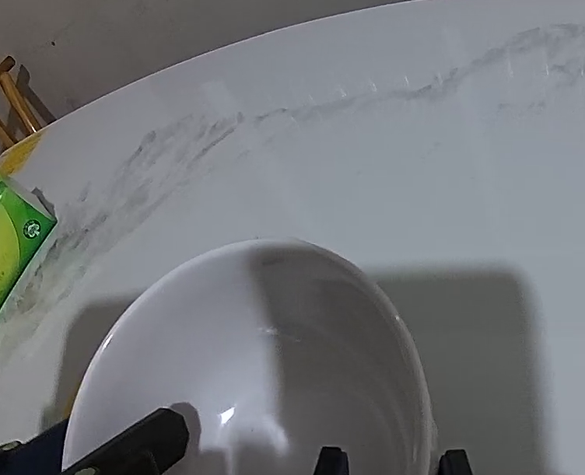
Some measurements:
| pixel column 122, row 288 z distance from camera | 11 in |
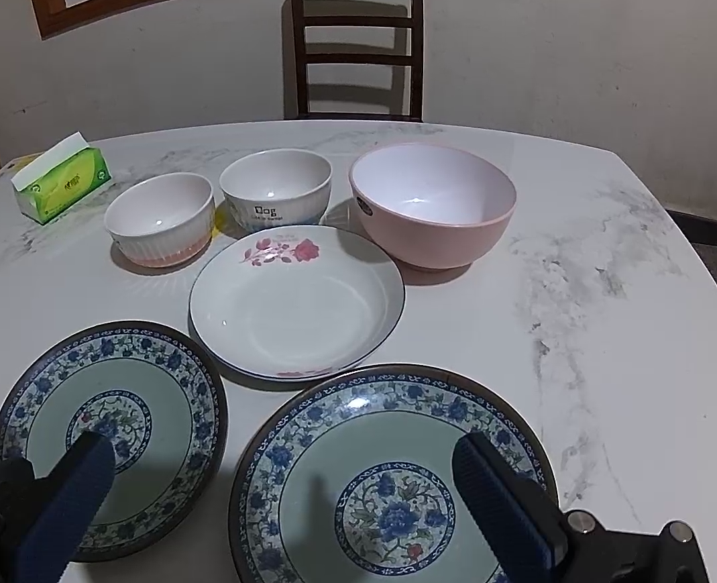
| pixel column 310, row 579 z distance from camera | 7 in |
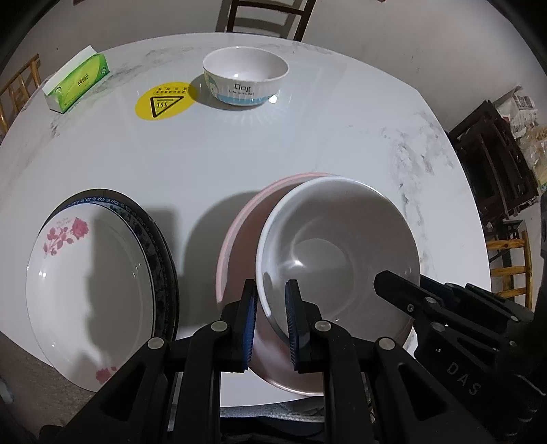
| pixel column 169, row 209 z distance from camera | 8 in |
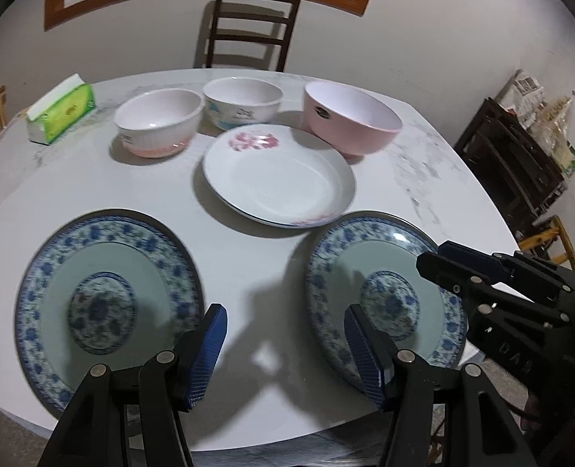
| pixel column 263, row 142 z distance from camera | 12 in |
